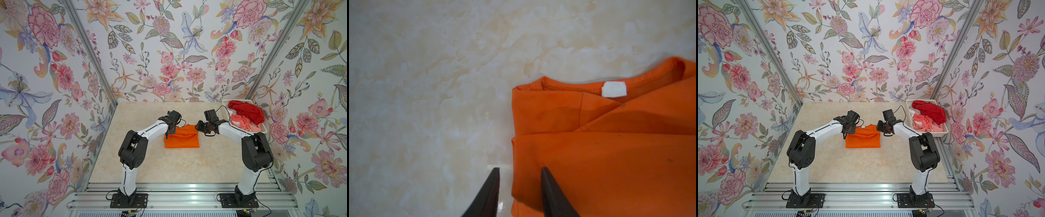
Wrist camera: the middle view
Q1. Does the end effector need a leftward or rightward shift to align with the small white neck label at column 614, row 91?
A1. Right.

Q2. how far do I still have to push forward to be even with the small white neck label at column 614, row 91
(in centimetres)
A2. Approximately 7.3 cm.

